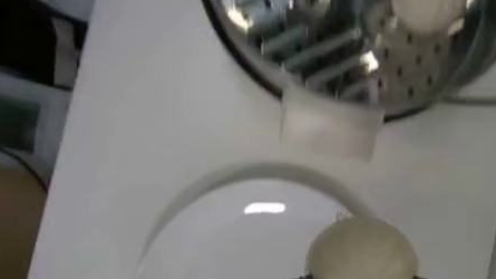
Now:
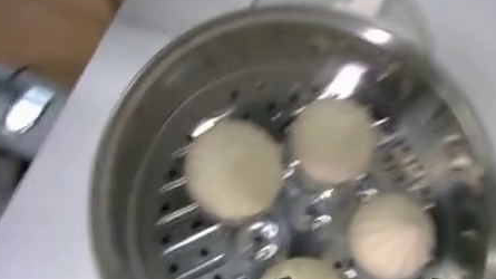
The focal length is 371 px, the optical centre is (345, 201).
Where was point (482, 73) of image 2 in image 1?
out of view
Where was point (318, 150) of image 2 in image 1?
out of view
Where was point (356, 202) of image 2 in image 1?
out of view
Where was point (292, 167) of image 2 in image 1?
out of view
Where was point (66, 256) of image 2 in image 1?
[146, 54]
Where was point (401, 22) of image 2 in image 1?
out of view
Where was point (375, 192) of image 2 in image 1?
out of view
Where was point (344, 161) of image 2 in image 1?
out of view
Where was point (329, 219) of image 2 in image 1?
out of view
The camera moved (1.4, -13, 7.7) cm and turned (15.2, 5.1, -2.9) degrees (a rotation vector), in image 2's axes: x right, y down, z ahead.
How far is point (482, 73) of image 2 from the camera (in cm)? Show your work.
In image 1: out of view, so can't triangulate
Depth ≈ 64.2 cm
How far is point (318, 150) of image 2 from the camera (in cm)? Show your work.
In image 1: out of view, so can't triangulate
Depth ≈ 30.3 cm
